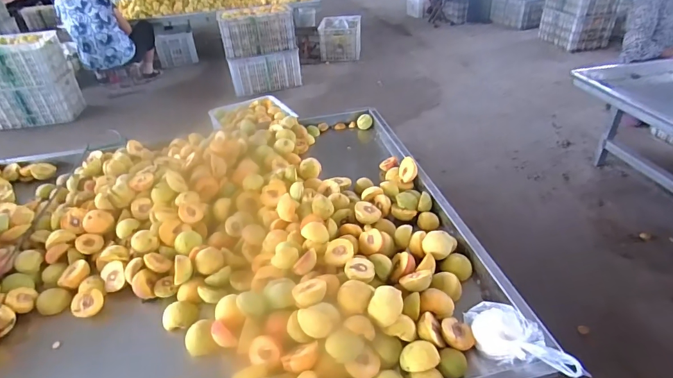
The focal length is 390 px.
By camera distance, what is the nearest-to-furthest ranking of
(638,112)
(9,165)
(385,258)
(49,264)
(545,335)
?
1. (545,335)
2. (385,258)
3. (49,264)
4. (9,165)
5. (638,112)

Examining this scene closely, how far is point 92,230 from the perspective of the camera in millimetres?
970

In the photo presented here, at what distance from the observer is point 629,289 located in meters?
1.505

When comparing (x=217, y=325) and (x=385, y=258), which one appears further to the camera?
(x=385, y=258)

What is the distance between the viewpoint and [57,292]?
86.7 cm

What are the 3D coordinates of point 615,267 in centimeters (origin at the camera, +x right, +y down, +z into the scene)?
(109.3, 31.1, 155.9)

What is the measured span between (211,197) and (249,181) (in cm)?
11.3

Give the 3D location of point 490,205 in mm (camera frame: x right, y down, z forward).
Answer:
(799, 85, 2063)

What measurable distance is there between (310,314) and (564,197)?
162.0cm

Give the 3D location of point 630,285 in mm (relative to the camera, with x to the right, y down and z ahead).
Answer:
(1109, 365, 1501)

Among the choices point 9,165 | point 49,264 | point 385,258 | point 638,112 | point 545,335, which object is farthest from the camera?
point 638,112

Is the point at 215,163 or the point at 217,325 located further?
the point at 215,163

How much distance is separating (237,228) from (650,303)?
1490mm

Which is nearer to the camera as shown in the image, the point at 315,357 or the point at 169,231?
the point at 315,357

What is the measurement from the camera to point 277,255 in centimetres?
80.8

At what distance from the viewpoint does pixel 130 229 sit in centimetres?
99.9

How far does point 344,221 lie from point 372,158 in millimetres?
464

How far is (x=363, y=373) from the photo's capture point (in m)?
0.649

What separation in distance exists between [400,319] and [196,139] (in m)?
1.042

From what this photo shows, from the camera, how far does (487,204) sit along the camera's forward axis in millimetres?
2073

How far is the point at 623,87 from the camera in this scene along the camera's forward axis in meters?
1.951

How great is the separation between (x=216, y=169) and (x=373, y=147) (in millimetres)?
587

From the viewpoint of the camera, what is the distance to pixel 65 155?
1406 millimetres
